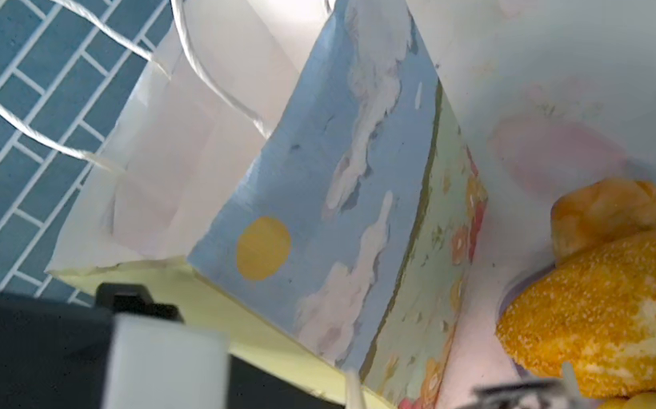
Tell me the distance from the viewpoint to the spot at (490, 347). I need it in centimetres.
42.4 cm.
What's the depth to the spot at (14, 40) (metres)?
0.652 m.
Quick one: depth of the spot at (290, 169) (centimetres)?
26.6 cm.
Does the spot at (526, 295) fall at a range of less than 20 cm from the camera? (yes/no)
No.
